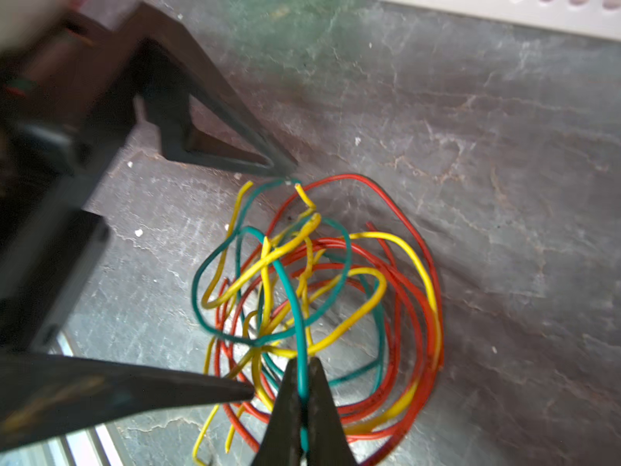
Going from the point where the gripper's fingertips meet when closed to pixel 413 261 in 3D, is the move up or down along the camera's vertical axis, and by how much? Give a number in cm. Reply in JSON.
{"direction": "up", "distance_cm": 3.2}

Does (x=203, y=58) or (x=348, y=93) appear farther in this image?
(x=348, y=93)

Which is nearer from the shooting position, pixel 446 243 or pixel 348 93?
pixel 446 243

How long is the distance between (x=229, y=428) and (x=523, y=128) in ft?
0.857

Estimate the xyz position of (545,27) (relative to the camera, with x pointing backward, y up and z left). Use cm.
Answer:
(-16.8, 12.0, -14.7)

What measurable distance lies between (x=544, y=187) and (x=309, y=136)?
0.501ft

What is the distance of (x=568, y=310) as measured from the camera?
13.9 centimetres

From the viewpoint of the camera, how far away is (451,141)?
175mm

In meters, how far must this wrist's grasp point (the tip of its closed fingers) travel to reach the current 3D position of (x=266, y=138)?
0.097

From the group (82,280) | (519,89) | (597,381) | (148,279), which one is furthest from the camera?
(148,279)

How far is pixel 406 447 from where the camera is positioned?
14.7 cm

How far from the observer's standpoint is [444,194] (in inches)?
6.67

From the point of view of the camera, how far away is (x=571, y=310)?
0.456 ft

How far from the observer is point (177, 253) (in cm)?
22.6

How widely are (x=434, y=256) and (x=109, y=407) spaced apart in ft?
0.534

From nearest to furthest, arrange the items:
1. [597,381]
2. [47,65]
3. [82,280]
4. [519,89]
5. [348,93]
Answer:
[47,65], [82,280], [597,381], [519,89], [348,93]

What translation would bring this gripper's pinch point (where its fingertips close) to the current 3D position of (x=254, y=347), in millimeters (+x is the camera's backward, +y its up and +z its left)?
(-34, -4, 24)

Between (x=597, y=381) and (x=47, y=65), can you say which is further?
(x=597, y=381)

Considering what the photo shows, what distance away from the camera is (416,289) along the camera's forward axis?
0.523 feet

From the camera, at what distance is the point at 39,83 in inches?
2.91

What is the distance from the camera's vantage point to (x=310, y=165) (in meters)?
0.204

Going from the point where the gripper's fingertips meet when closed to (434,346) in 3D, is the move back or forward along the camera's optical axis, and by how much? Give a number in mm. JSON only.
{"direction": "forward", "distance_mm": 52}

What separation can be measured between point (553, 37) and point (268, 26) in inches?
8.88

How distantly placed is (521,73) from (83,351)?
1.327 ft

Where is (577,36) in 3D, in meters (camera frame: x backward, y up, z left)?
(-0.165, 0.112, -0.163)

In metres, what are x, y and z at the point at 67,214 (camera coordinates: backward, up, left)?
(-0.095, 0.007, 0.092)

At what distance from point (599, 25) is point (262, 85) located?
226mm
